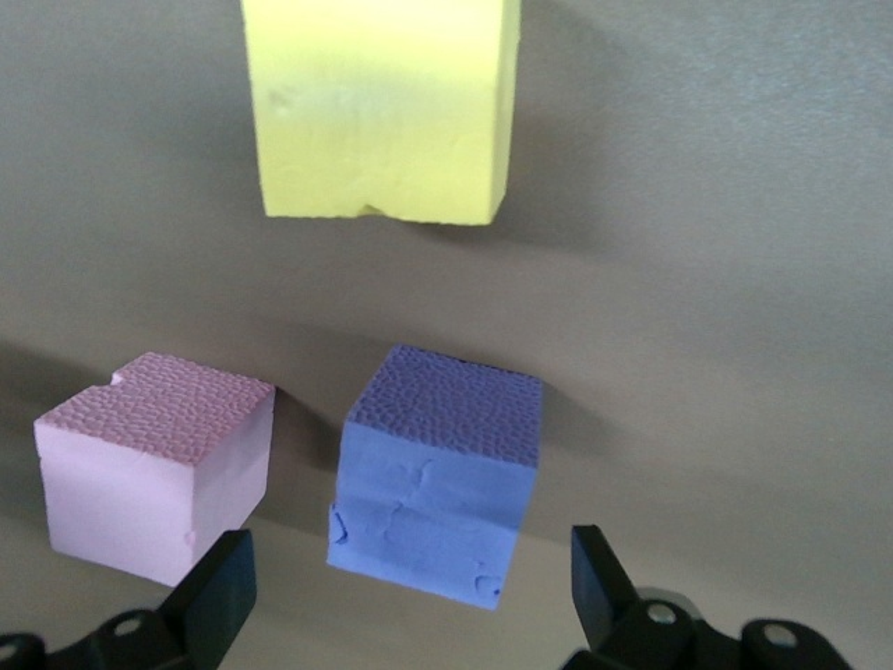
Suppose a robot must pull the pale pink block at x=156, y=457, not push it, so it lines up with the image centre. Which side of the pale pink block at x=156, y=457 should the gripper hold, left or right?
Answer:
right
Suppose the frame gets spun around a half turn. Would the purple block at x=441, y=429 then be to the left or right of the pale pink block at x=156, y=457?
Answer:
left
